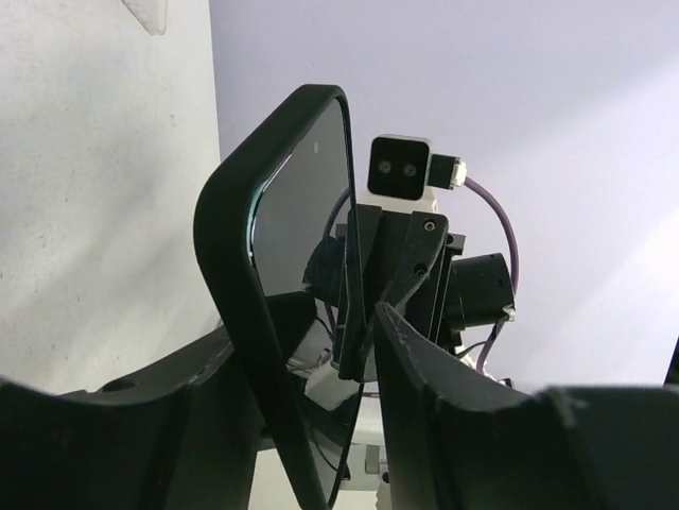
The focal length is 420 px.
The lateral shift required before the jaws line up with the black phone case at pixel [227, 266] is 14 millimeters to the left.
